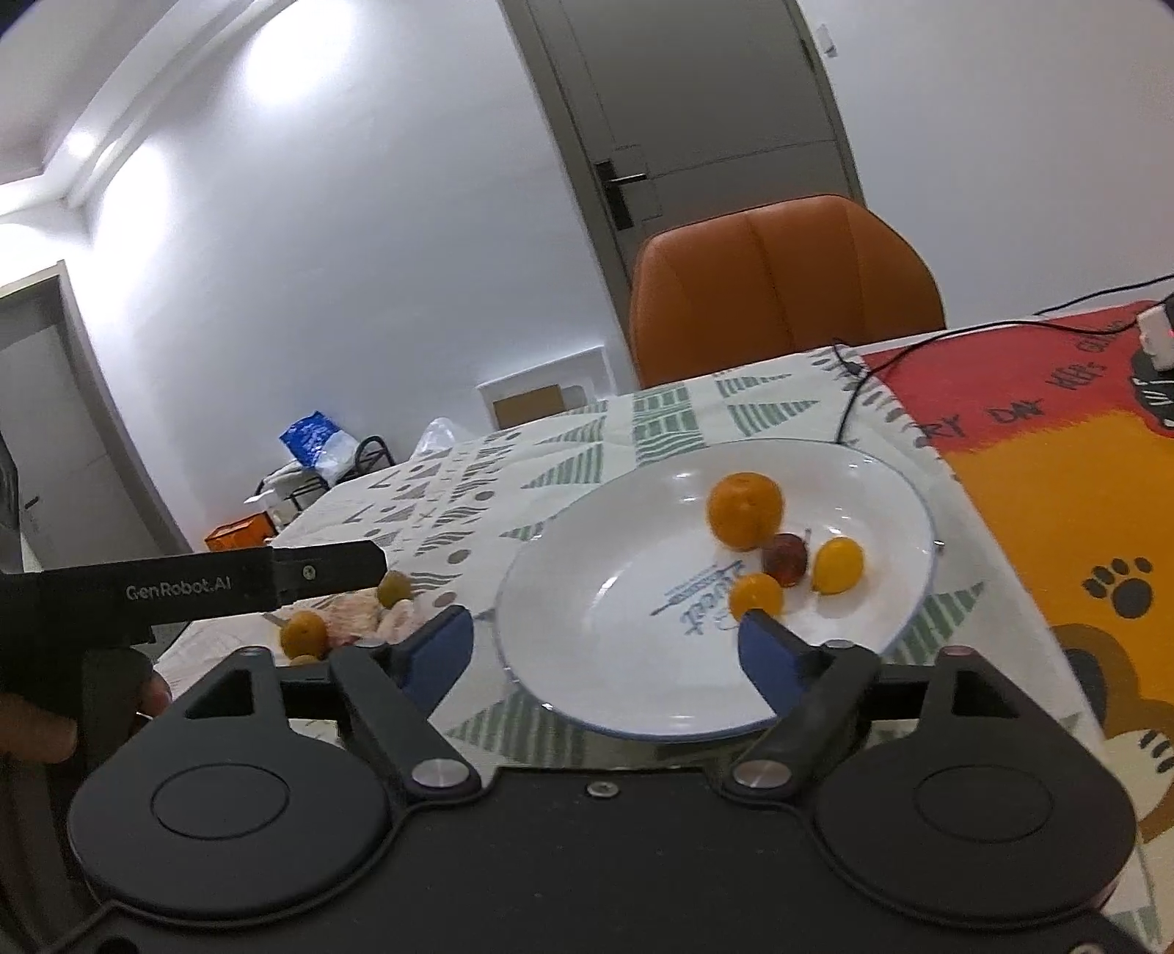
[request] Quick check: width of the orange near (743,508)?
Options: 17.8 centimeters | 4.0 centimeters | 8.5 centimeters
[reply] 4.0 centimeters
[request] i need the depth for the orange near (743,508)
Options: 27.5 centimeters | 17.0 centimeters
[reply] 27.5 centimeters
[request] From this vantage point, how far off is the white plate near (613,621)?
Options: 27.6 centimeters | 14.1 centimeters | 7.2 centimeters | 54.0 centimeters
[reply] 27.6 centimeters
